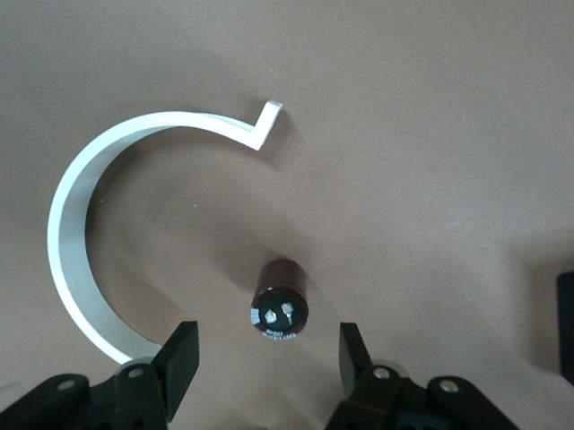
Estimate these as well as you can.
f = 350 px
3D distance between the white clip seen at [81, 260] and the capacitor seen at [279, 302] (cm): 13.0
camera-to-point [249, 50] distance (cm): 19.1
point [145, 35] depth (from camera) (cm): 19.1
